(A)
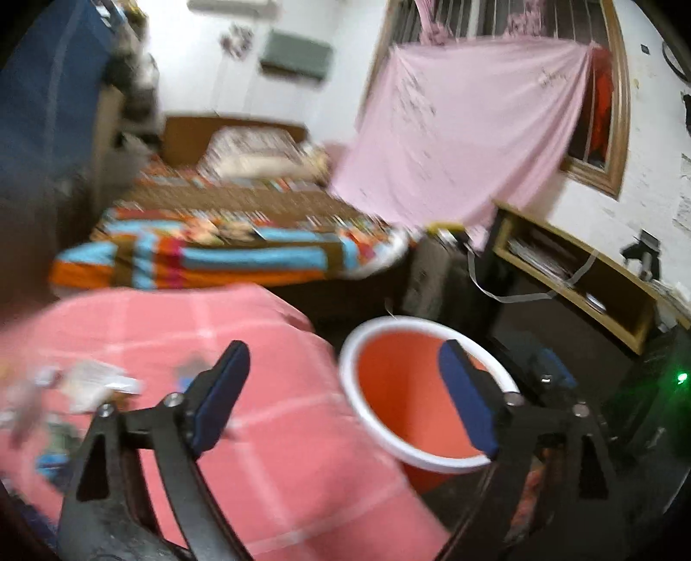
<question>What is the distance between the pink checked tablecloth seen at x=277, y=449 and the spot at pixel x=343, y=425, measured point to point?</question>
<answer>0.064 m</answer>
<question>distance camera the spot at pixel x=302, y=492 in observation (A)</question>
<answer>0.135 m</answer>
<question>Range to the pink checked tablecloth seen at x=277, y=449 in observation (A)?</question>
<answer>0.163 m</answer>
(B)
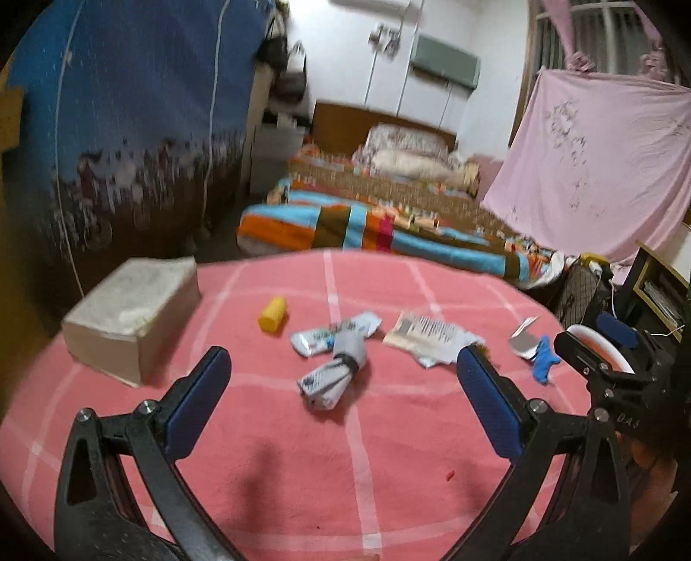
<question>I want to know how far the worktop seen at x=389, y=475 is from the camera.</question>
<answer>0.114 m</answer>
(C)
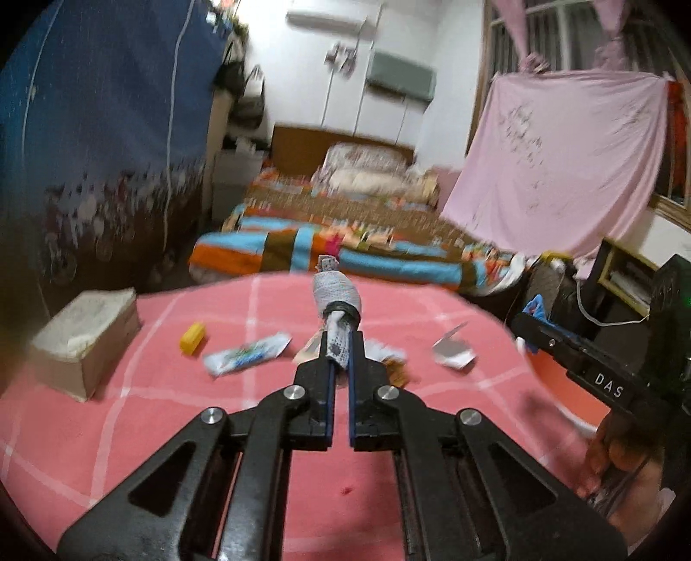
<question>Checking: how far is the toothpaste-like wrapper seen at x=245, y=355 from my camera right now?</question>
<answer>0.202 m</answer>
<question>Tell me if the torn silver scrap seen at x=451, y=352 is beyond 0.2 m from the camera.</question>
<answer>yes</answer>
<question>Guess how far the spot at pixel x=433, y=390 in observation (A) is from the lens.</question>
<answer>0.433 m</answer>
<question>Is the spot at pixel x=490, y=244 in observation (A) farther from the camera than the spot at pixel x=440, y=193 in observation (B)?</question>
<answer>no</answer>
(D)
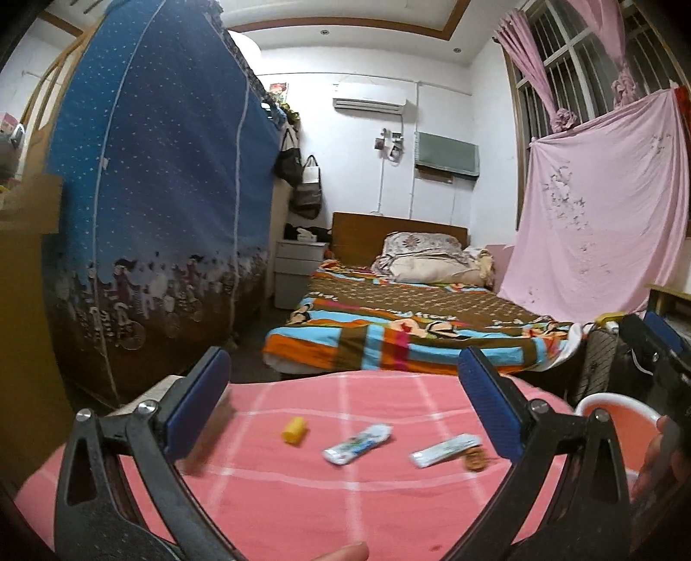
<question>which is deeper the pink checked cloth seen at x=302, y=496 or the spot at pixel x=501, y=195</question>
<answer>the spot at pixel x=501, y=195</answer>
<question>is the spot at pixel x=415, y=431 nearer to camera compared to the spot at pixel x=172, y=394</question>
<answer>no</answer>
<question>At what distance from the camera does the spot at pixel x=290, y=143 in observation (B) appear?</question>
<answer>1.927 m</answer>
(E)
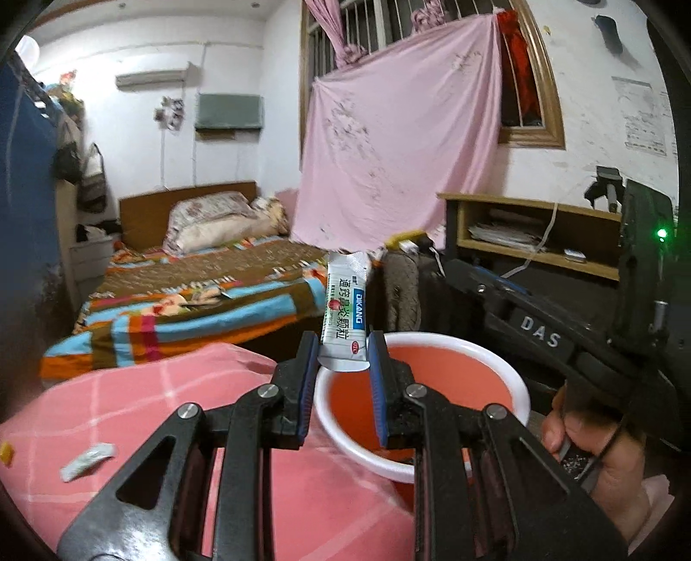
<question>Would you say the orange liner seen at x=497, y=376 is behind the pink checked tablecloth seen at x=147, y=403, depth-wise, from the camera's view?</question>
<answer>yes</answer>
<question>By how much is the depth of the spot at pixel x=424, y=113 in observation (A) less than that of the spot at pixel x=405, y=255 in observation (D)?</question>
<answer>0.934 m</answer>
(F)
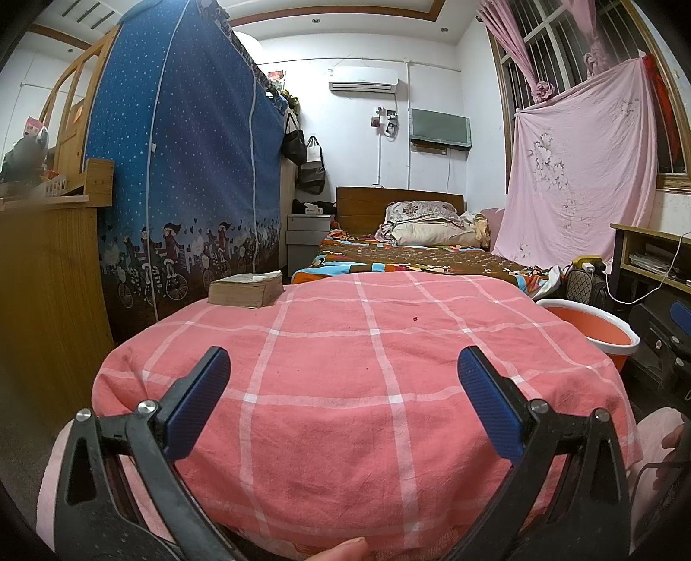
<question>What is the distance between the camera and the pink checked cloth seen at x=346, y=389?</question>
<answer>0.185 m</answer>
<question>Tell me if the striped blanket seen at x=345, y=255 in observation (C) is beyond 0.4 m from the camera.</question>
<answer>yes</answer>
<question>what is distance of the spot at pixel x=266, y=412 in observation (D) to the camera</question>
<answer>0.266 m</answer>
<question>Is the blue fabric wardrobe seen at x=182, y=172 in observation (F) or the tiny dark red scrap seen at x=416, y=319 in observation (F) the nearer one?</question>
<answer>the tiny dark red scrap</answer>
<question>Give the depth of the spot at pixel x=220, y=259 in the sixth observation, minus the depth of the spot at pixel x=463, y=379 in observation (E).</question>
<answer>0.694 m</answer>
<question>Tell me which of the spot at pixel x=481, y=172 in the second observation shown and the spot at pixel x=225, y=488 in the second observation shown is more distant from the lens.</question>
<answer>the spot at pixel x=481, y=172 in the second observation shown</answer>
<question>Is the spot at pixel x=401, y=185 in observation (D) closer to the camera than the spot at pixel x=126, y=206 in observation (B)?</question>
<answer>no</answer>
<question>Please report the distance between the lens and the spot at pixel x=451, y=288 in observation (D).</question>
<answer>1.909 m</answer>
